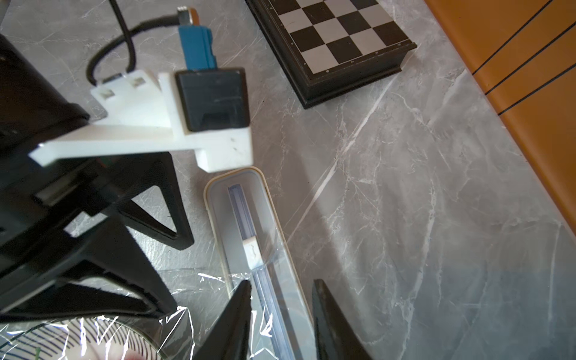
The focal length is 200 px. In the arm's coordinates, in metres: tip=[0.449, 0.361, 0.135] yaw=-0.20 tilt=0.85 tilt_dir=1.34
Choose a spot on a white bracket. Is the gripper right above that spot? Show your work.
White bracket: pixel (174, 130)
Spot straight below the gripper: (278, 276)
Gap right in the picture ~ -0.049 m
Gap up in the picture ~ 0.060 m
Picture right, in the arm's axes = (cos(yaw), sin(yaw)) = (cos(-0.20), sin(-0.20)) = (0.980, -0.199)
Picture up, in the arm's axes = (-sin(yaw), cos(yaw)) = (0.199, 0.980)
Move = gap right * picture right + gap up * picture up = -0.049 * (0.980, -0.199) + 0.060 * (0.199, 0.980) = (-0.036, 0.069) m
New position = tip + move = (0.449, 0.361) + (-0.036, 0.069) = (0.413, 0.430) m
Length of the move = sqrt((-0.036)**2 + 0.069**2) = 0.078 m
Lined up (within 0.02 m)? 0.078 >= 0.02, so no
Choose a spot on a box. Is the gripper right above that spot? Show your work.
Box: pixel (259, 211)
Spot straight below the gripper: (278, 276)
Gap right in the picture ~ -0.018 m
Gap up in the picture ~ 0.048 m
Picture right, in the arm's axes = (cos(yaw), sin(yaw)) = (cos(-0.20), sin(-0.20)) = (0.980, -0.199)
Picture up, in the arm's axes = (-sin(yaw), cos(yaw)) = (0.199, 0.980)
Move = gap right * picture right + gap up * picture up = -0.018 * (0.980, -0.199) + 0.048 * (0.199, 0.980) = (-0.008, 0.051) m
New position = tip + move = (0.449, 0.361) + (-0.008, 0.051) = (0.441, 0.412) m
Length of the move = sqrt((-0.008)**2 + 0.051**2) = 0.052 m
Lined up (within 0.02 m)? 0.052 >= 0.02, so no
